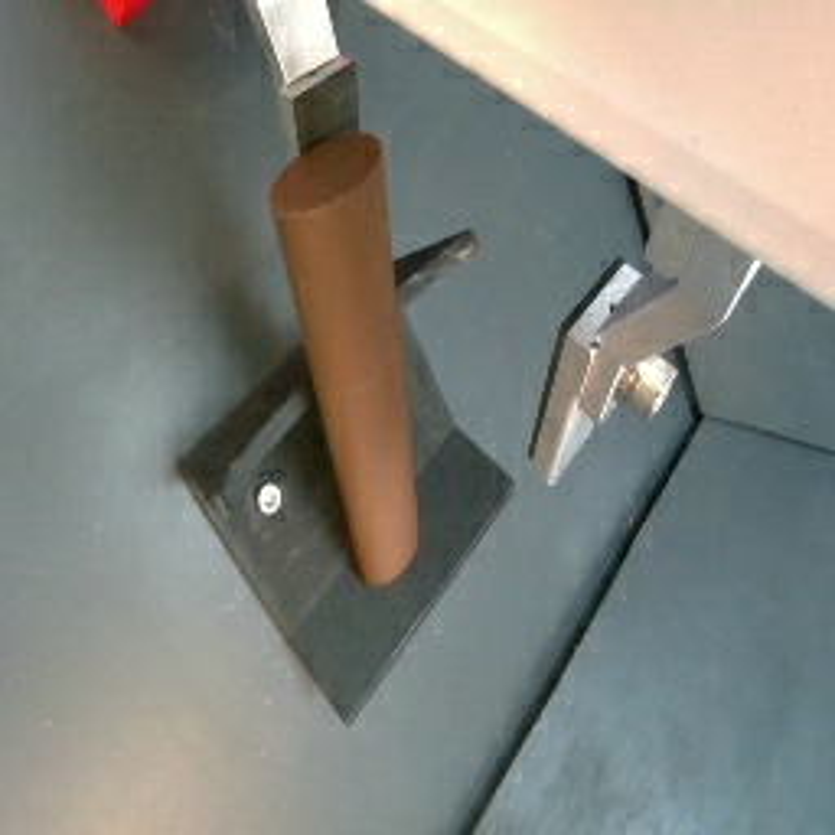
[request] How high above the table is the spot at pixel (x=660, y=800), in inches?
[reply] Its height is 2.4 in.
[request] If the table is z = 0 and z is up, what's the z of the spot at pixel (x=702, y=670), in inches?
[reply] It's 2.2 in up.
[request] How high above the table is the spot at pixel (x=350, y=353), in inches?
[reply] Its height is 3.5 in.
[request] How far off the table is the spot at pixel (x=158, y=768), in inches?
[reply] It's 0.0 in up.
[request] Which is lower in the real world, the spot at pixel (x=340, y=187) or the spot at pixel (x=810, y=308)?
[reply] It's the spot at pixel (x=810, y=308).
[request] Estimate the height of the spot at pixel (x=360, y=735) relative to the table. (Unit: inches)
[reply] It's 0.0 in up.
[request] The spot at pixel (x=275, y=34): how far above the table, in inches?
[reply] Its height is 3.8 in.
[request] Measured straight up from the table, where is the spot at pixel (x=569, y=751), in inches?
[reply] Its height is 1.0 in.
